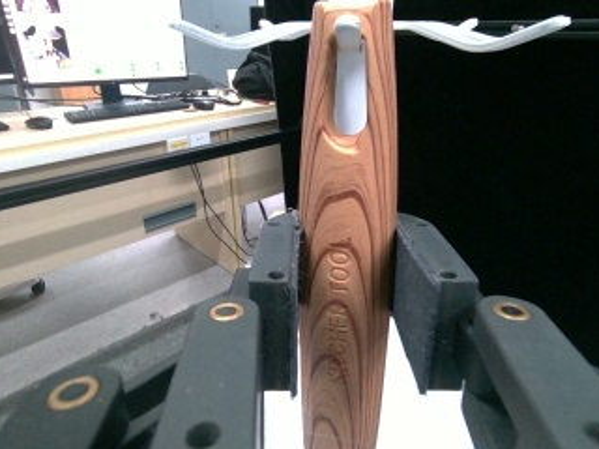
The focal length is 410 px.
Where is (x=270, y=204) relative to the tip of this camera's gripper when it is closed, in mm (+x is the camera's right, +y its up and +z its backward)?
(-160, 109, -1997)

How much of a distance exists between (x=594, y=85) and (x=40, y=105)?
1.90 metres

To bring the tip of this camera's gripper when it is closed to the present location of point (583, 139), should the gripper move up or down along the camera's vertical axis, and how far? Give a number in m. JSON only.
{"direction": "up", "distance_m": 0.203}

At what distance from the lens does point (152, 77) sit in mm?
1679

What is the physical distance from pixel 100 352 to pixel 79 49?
3.621ft

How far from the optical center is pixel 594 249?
96.7cm

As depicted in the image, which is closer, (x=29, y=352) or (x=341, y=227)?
(x=341, y=227)

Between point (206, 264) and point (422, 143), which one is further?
point (206, 264)

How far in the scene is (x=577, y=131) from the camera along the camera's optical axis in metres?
0.92

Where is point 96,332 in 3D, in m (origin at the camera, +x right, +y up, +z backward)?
(-0.774, -0.411, -1.546)

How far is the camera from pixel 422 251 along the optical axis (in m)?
0.09

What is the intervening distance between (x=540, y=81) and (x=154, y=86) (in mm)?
1559

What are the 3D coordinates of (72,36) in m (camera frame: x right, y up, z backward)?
(-0.818, 0.677, -1.456)

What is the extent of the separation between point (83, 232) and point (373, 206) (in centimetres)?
147.4

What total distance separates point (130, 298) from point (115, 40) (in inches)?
40.84

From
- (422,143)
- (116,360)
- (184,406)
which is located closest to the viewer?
(184,406)

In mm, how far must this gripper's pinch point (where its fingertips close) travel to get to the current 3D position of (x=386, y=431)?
418

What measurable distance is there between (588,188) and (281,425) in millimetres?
901

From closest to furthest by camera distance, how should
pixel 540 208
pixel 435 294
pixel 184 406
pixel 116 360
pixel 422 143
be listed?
1. pixel 184 406
2. pixel 435 294
3. pixel 540 208
4. pixel 422 143
5. pixel 116 360

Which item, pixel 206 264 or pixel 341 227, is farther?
pixel 206 264

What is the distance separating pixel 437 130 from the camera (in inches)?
45.30

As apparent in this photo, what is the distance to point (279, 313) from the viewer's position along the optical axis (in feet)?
0.26

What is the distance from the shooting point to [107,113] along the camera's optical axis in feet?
4.85

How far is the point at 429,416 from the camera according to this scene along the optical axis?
0.47 m

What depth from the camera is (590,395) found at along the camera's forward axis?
2.01 inches

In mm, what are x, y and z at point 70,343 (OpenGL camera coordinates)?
(-845, -439, -1494)

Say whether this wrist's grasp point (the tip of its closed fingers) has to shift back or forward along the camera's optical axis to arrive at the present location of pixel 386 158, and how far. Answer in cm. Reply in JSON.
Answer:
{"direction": "back", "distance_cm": 1.9}
